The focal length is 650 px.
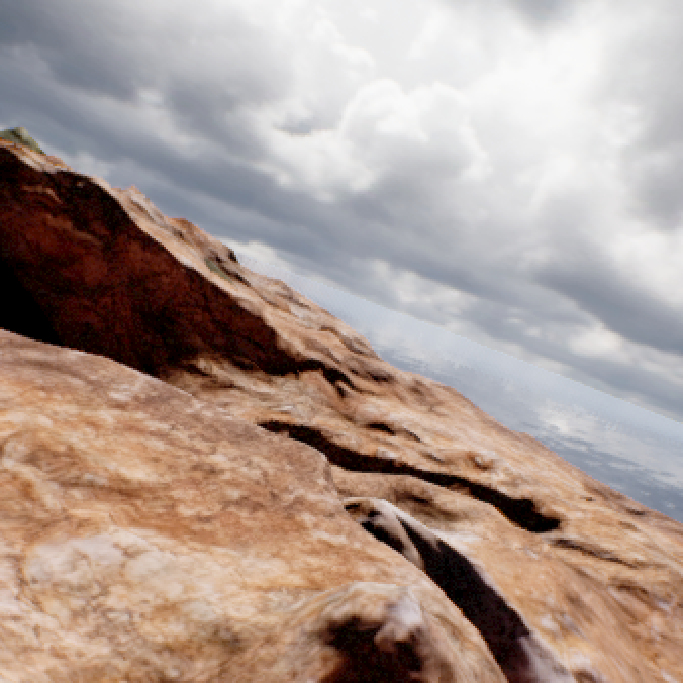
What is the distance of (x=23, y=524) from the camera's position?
15.0m

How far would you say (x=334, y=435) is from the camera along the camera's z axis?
35.0m

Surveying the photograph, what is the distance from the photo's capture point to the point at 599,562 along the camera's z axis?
2966 cm

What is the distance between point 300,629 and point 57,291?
98.7 ft

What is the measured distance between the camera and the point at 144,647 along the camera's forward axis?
12391 millimetres

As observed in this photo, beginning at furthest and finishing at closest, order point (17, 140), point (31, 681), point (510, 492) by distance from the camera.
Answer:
point (17, 140) > point (510, 492) > point (31, 681)

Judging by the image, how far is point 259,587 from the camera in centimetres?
1552

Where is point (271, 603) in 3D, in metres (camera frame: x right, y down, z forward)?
(-1.66, 6.28, 14.60)

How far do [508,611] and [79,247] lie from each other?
30.6m

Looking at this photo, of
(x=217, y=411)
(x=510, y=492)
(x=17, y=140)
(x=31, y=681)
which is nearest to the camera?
(x=31, y=681)

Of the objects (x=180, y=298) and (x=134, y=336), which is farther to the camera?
(x=180, y=298)

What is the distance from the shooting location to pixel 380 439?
3664 cm

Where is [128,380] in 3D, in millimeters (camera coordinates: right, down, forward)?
(-8189, 1604, 24271)

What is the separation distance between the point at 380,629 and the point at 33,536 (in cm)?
867

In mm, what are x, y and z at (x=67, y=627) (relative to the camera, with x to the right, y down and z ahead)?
(-5628, 5878, 12166)

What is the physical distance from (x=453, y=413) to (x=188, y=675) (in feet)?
132

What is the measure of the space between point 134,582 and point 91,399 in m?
9.52

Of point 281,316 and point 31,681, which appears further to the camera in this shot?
point 281,316

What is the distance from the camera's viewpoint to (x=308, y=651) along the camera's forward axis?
492 inches

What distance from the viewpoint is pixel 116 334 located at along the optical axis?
1414 inches

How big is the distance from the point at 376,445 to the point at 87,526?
21172 mm

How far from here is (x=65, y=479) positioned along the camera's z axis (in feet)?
57.7
